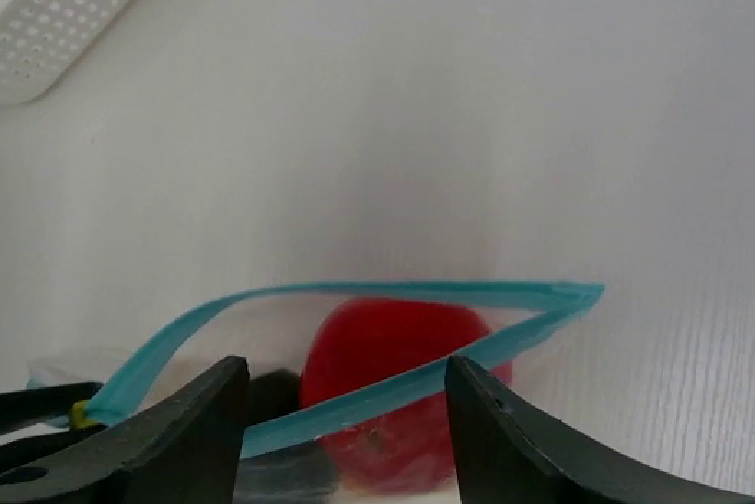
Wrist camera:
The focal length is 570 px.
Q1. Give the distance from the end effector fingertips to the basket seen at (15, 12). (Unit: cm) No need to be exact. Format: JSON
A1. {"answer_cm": 34}

